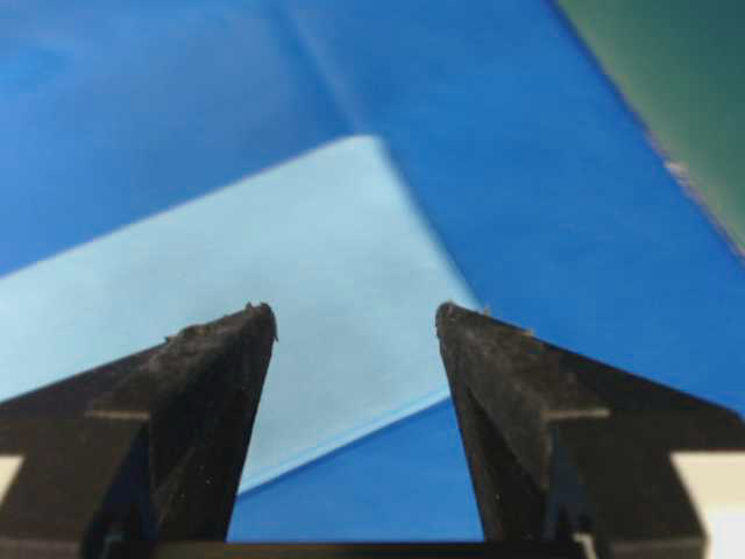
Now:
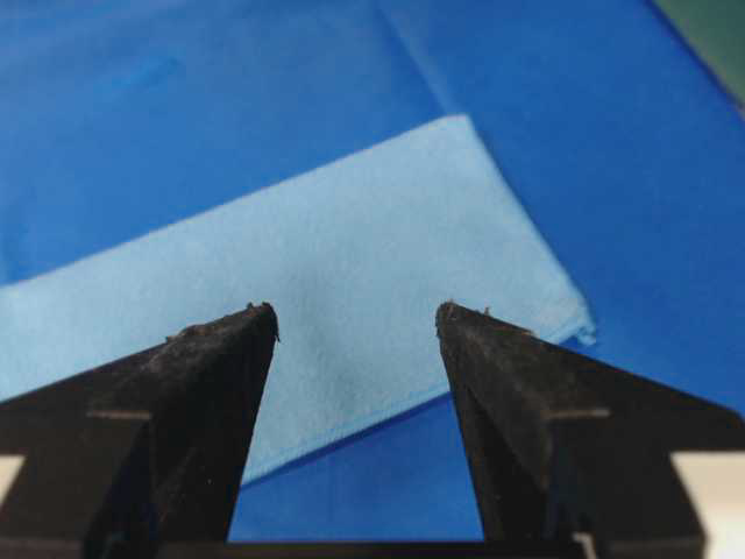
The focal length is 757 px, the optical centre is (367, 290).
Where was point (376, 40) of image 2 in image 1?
[279, 44]
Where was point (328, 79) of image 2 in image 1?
[228, 89]
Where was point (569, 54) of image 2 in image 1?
[480, 66]
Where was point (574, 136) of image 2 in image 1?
[484, 159]
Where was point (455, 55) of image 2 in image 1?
[363, 64]
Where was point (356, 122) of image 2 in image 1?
[259, 140]
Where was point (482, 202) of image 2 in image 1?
[392, 232]
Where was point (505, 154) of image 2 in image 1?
[415, 178]
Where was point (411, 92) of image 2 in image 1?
[317, 106]
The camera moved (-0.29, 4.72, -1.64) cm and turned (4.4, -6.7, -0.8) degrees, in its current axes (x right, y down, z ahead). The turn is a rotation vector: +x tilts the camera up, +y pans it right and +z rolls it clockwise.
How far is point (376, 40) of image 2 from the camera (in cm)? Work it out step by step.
Same point in image 1: (279, 44)
Lens distortion: small
With the camera's turn undone = (279, 44) rotated by (-4.4, 6.7, 0.8) degrees = (372, 108)
Disparity in y = 108 - 40 = 68 px
Pixels from centre = 108 - 290 = -182 px
Depth = (focal length * move down - pixels from centre * move ahead) / disparity = (757 * 4.72 - (-182) * (-1.64)) / 68 = (3573.04 - 298.48) / 68 = 3274.56 / 68 = 48.2 cm
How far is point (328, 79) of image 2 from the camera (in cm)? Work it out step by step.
Same point in image 1: (228, 89)
Lens distortion: small
With the camera's turn undone = (228, 89) rotated by (-4.4, 6.7, 0.8) degrees = (322, 151)
Disparity in y = 151 - 79 = 72 px
Pixels from centre = 151 - 290 = -139 px
Depth = (focal length * move down - pixels from centre * move ahead) / disparity = (757 * 4.72 - (-139) * (-1.64)) / 72 = (3573.04 - 227.96) / 72 = 3345.08 / 72 = 46.5 cm
